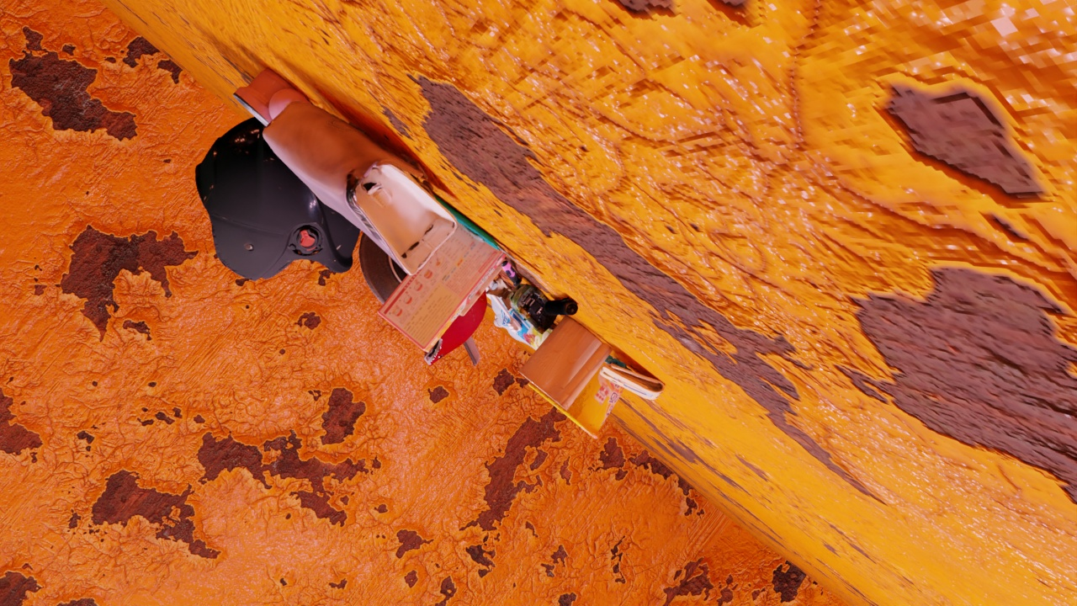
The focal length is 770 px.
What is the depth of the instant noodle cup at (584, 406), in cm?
121.4
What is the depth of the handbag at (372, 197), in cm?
85.5
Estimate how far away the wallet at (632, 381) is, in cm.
103.9
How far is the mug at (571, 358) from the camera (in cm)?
106.5
